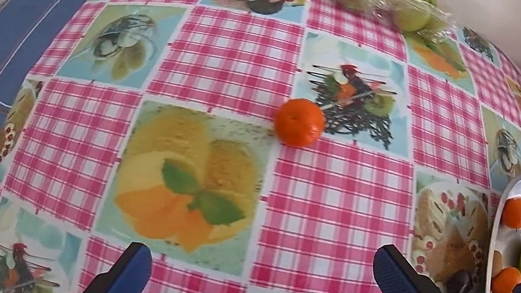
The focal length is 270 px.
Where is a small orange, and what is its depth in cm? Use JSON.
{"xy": [300, 121], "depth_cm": 18.6}
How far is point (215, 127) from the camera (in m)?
0.208
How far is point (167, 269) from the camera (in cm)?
16.8
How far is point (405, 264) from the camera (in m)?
0.087
